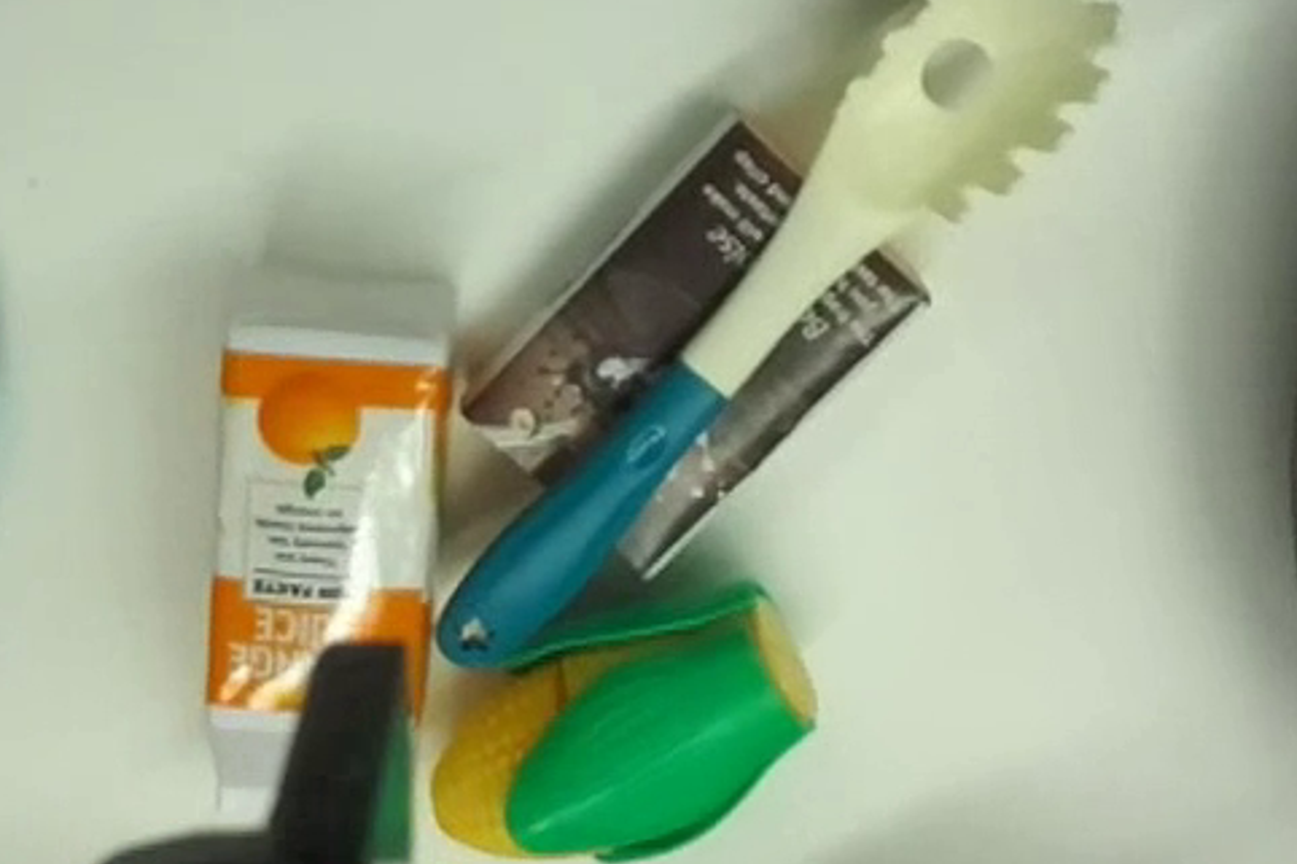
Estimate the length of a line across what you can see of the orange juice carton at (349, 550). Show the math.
Real span ≈ 3.7 cm
Opposite edges: (218, 544), (433, 555)
Span in the image = √((433 - 218)² + (555 - 544)²) = 215 px
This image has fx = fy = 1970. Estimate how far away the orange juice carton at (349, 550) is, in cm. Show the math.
Depth = focal length · real span / span in the image = 1970 · 3.7 / 215 = 33.9 cm
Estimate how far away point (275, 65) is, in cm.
36.3
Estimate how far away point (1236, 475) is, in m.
0.384
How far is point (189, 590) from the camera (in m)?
0.396
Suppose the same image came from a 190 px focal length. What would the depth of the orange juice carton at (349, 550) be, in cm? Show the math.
Depth = focal length · real span / span in the image = 190 · 3.7 / 215 = 3.3 cm
